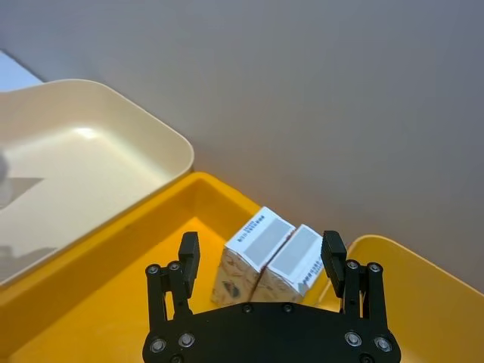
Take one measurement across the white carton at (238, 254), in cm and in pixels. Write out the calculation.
Physical size ≈ 3.4 cm
Endpoints: (225, 245), (262, 269)
Apparent size = √((262 - 225)² + (269 - 245)²) = 44 px
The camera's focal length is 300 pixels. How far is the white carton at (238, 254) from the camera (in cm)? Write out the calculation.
Depth = focal length × physical size / apparent size = 300 × 3.4 / 44 = 23.2 cm
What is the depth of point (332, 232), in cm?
16.6
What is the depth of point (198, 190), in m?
0.343
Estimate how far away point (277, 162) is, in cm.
30.3
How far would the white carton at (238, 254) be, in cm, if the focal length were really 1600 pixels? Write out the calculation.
Depth = focal length × physical size / apparent size = 1600 × 3.4 / 44 = 123.6 cm
